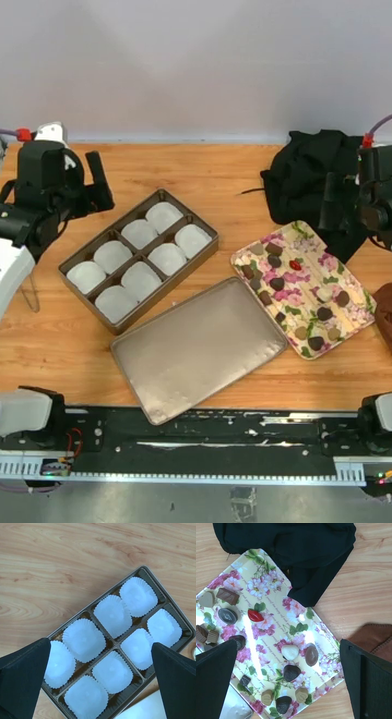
Query: How far from the camera would you say the chocolate at (291, 673) is? A rough figure will do. Don't use digits.
Result: Three hundred thirty millimetres
Query: What's the straight-line gap from fingertip to the flower-print tray at (303, 629)? A rough figure will do. Don't use digits.
Result: One hundred eighty-seven millimetres
